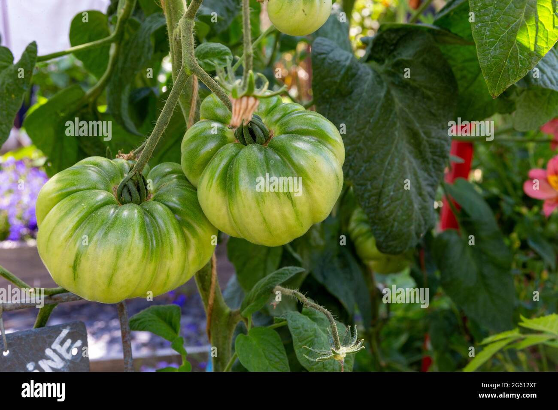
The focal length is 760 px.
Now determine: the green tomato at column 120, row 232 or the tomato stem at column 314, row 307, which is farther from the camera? tomato stem
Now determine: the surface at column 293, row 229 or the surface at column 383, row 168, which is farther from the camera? surface at column 383, row 168
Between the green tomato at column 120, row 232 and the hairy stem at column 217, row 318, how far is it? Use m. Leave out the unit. 0.131
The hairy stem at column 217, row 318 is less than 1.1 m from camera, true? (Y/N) Y
